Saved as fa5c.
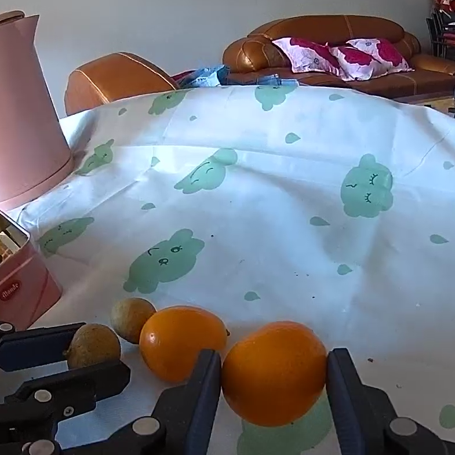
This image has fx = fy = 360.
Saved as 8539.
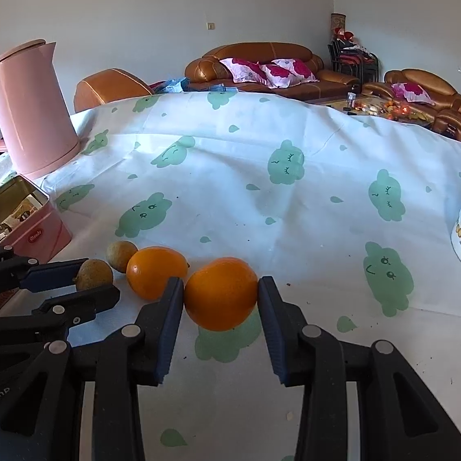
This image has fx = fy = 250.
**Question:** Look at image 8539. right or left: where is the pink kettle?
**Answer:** left

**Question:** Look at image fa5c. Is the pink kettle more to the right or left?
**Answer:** left

